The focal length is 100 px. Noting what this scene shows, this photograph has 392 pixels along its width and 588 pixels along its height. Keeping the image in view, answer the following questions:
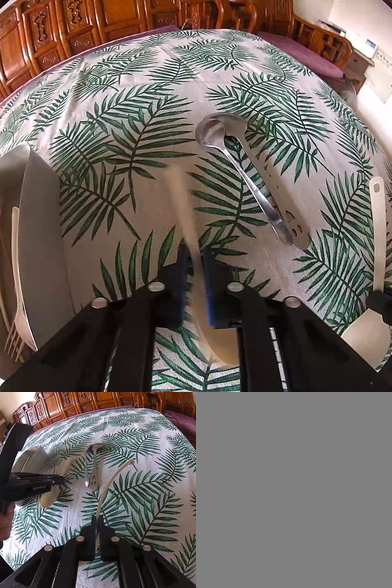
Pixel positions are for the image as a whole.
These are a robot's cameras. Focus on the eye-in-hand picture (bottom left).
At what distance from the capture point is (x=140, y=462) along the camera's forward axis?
20.2cm

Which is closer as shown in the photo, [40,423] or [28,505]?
[28,505]

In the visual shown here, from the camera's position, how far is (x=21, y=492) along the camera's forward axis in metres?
0.10

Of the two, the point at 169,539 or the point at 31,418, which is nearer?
the point at 169,539

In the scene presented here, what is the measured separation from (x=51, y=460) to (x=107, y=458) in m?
0.19

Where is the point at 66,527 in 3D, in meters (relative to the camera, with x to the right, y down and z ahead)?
(-0.056, 0.065, 0.165)

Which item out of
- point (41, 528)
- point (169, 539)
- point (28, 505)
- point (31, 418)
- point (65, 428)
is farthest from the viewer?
point (31, 418)

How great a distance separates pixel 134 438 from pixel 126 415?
240mm

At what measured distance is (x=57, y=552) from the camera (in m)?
0.06

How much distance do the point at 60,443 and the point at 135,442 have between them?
0.27 m

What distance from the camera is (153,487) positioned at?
0.538ft

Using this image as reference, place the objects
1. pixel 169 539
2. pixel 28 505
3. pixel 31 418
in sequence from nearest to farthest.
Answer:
pixel 169 539, pixel 28 505, pixel 31 418

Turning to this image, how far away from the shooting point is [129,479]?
186 mm

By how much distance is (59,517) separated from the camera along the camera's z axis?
178 millimetres

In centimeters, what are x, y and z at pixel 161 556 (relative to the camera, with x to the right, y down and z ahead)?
(4.7, 4.8, 5.1)

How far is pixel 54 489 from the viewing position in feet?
0.65

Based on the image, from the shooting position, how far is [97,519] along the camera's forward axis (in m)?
0.12

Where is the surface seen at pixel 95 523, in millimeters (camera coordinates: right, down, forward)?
(-3, 36, 104)

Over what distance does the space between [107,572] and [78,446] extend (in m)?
0.32

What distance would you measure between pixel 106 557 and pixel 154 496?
134 millimetres

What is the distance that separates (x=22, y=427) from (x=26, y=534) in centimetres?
21.3

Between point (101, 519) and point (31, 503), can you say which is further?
point (31, 503)

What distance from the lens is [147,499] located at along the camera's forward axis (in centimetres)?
15.5
